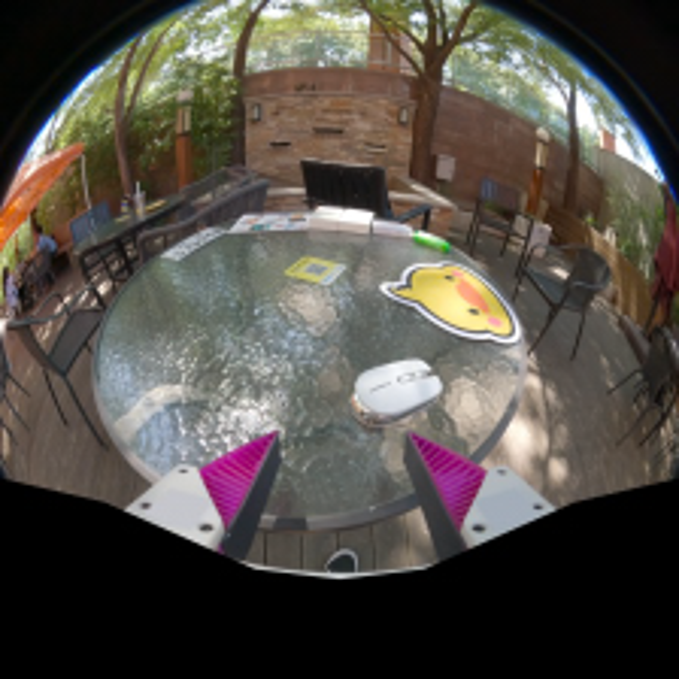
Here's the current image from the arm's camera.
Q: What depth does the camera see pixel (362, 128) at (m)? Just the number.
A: 3.054
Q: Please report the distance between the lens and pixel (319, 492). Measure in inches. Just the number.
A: 7.6
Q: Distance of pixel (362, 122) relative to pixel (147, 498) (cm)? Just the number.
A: 444.0
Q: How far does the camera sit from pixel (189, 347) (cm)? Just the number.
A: 30.6
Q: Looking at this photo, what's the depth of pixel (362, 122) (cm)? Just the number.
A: 298.2
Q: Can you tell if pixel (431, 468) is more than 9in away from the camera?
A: no
